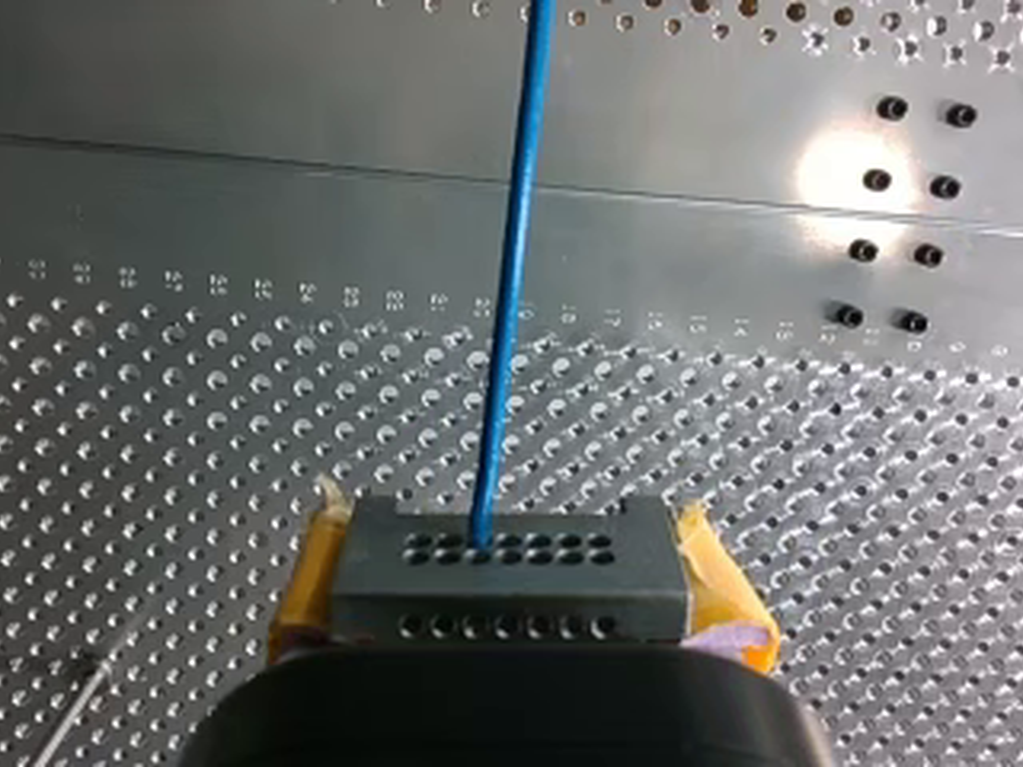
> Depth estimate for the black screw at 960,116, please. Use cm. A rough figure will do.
41 cm
